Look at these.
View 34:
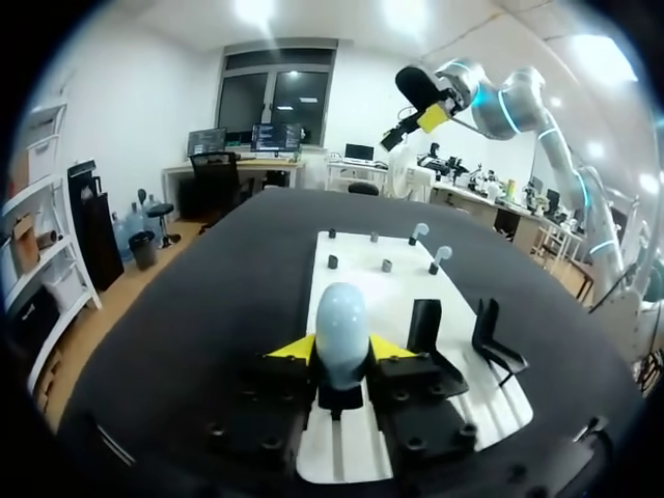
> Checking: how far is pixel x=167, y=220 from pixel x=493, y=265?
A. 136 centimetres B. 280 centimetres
B
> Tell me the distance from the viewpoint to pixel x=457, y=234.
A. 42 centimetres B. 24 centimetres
A
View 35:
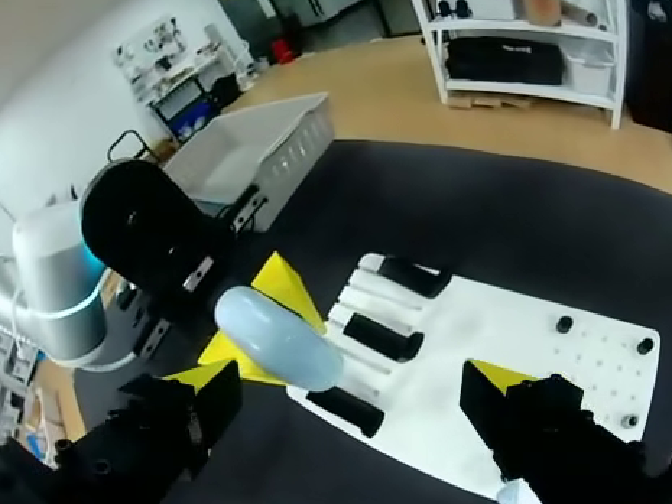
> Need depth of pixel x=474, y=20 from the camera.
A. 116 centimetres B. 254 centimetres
A
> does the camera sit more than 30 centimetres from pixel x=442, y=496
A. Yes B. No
B
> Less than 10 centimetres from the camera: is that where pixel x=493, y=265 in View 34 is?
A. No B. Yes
A
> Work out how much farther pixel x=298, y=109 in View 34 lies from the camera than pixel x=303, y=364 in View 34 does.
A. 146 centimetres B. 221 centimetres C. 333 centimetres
B
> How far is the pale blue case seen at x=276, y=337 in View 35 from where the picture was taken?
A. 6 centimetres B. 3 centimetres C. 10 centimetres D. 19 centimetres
C
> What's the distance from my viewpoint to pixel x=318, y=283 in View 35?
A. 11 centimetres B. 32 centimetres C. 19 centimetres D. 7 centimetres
B
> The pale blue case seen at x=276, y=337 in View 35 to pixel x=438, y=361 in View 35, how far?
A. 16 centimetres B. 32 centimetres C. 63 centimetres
A
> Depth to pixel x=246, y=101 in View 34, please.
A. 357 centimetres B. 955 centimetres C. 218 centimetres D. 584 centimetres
C
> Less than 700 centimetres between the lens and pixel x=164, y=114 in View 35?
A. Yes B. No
A
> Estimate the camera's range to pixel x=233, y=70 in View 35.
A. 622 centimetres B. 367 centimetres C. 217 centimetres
B
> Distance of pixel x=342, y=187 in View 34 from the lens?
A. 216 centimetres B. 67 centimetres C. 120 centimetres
A
